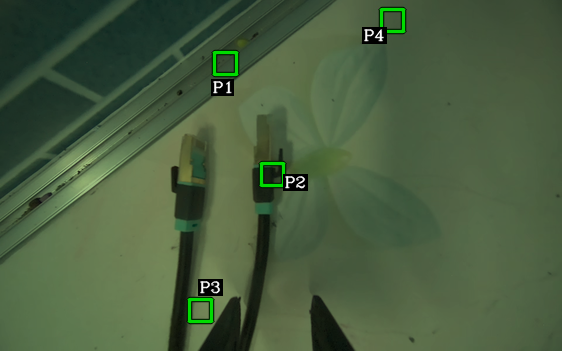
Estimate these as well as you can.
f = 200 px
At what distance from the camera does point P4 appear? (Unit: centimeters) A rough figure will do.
11
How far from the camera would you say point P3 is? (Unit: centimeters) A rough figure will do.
11
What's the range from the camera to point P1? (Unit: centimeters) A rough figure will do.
11
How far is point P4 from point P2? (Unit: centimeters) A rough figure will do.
10
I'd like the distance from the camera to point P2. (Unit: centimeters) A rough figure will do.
10
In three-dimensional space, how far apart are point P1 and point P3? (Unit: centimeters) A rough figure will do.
13
